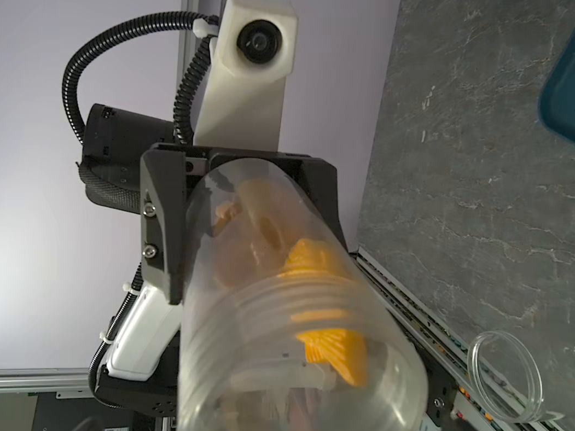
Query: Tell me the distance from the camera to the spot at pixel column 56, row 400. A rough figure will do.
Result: 83cm
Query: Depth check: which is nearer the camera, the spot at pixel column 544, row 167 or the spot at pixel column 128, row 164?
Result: the spot at pixel column 128, row 164
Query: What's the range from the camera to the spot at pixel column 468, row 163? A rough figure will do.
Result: 50cm
